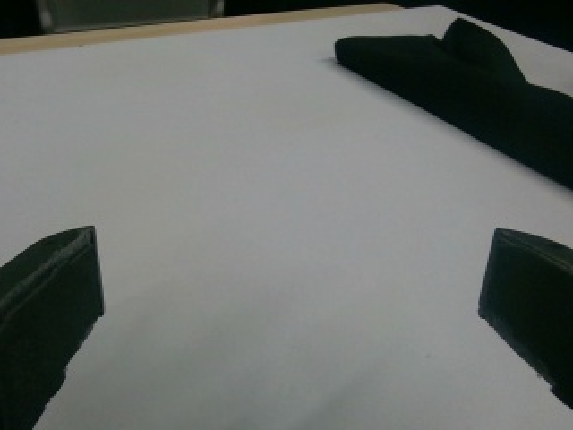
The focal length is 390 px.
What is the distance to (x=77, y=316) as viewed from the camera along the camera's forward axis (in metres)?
0.08

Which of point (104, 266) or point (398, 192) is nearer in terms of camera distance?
point (104, 266)

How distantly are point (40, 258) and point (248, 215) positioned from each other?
151 mm

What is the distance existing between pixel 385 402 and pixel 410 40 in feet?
1.35

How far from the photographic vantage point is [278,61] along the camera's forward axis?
38.9 centimetres

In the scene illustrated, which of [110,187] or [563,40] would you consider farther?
[563,40]

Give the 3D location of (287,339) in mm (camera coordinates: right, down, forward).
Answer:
(0, 53, 166)

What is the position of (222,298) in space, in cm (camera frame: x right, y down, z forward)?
(-2.9, 3.8, 17.6)

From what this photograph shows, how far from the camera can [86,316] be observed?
8.0cm

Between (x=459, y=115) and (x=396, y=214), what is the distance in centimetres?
15.1

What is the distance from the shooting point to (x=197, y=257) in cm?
19.1

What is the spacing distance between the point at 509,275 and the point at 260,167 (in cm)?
18.5

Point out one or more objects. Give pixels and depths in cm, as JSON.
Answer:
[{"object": "cloth", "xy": [504, 99], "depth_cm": 32.4}, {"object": "table", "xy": [235, 180], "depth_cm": 23.9}]

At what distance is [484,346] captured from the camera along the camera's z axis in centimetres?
18.0

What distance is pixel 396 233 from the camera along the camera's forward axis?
9.00 inches

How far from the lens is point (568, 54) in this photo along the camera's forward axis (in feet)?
1.82

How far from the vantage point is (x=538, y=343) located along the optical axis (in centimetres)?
7.9

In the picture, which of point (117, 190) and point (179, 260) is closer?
point (179, 260)
